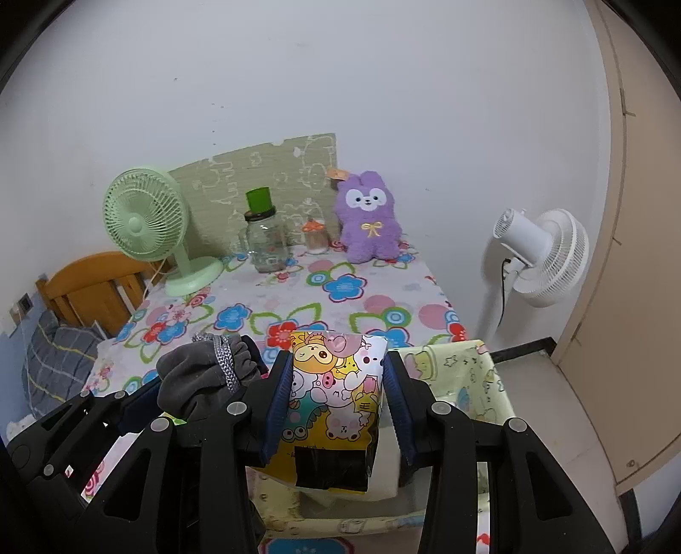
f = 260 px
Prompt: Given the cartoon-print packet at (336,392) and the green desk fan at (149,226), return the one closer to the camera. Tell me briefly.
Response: Pretty sure it's the cartoon-print packet.

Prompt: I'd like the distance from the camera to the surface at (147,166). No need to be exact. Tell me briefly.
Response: Looks like 361 mm.

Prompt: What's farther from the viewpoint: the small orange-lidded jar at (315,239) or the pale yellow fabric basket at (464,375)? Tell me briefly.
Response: My answer is the small orange-lidded jar.

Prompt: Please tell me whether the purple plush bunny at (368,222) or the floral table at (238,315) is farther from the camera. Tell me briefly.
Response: The purple plush bunny is deeper.

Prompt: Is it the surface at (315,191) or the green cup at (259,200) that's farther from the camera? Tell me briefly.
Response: My answer is the surface at (315,191).

